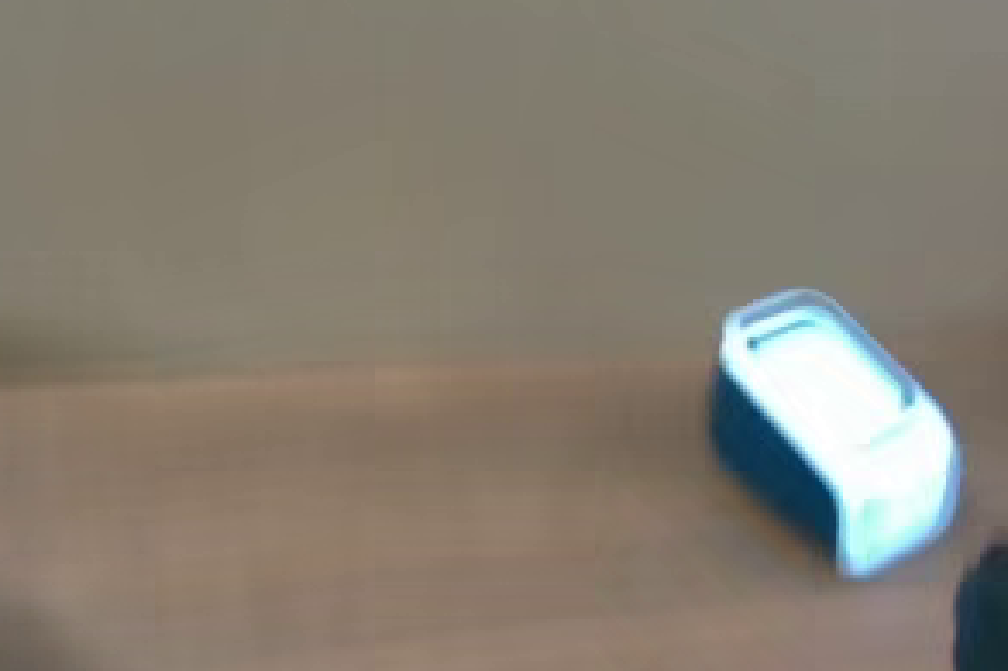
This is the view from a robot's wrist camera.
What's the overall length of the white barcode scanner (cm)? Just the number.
15.5
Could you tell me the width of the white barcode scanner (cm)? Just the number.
10.5
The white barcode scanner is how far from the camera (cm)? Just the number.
57.4
